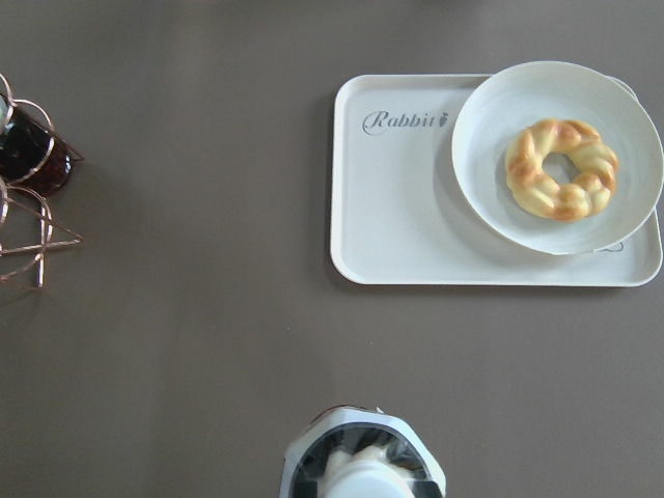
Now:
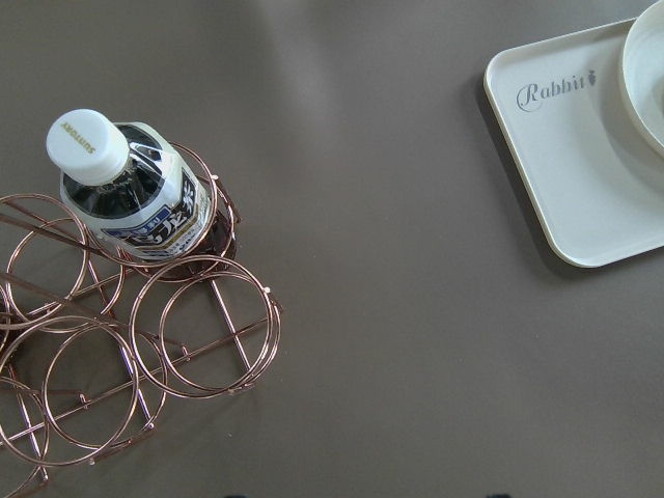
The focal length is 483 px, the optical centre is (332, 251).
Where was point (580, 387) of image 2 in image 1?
[309, 387]
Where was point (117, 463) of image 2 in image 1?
out of view
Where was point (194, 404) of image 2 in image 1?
out of view
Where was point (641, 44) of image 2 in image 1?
[497, 100]
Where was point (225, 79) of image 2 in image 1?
[124, 40]
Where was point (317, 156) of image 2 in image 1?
[171, 123]
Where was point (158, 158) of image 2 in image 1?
out of view
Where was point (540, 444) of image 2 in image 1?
[252, 423]
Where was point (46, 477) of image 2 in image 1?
out of view
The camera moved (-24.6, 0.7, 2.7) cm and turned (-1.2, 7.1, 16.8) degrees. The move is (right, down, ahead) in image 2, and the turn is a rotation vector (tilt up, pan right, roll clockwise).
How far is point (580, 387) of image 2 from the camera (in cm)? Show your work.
Match in image 1: (309, 387)
Lens distortion: small
With the camera's turn undone = (309, 387) rotated by (1.2, -7.1, -16.8) degrees = (289, 387)
Shift in x = 289 - 580 = -291 px
Pixels from centre = 289 - 332 = -43 px
Depth = (focal length × move right - pixels from centre × move ahead) / shift = (483 × (-24.6) - (-43) × 2.7) / (-291) = (-11881.8 - (-116.1)) / (-291) = -11765.7 / (-291) = 40.4 cm
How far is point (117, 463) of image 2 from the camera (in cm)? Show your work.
Match in image 1: out of view, so can't triangulate
Estimated depth ≈ 38.1 cm
